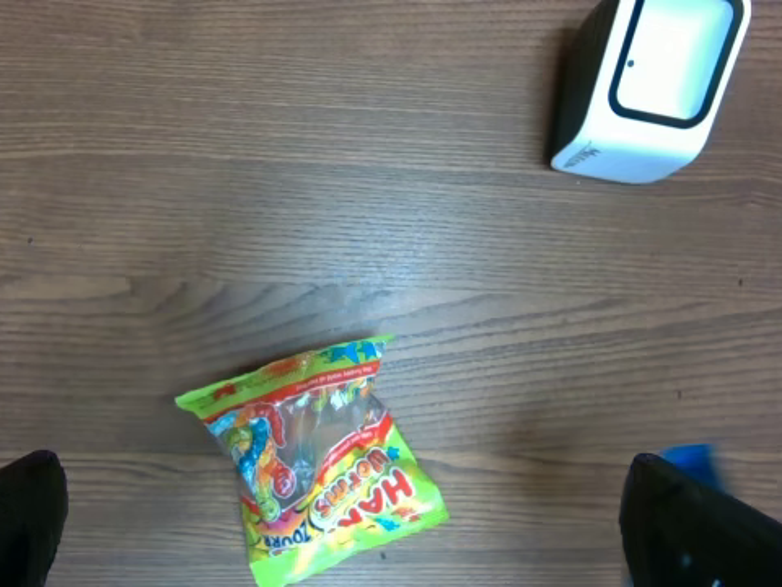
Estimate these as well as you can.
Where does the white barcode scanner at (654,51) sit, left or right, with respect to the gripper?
right
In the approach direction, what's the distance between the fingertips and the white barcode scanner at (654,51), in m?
0.304 m
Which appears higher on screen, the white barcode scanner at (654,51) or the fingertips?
the white barcode scanner at (654,51)
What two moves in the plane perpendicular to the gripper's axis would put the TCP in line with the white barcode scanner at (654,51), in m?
right by 0.205 m, up by 0.065 m
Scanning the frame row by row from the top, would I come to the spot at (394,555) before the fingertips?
no
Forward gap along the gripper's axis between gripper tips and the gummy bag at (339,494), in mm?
186 mm
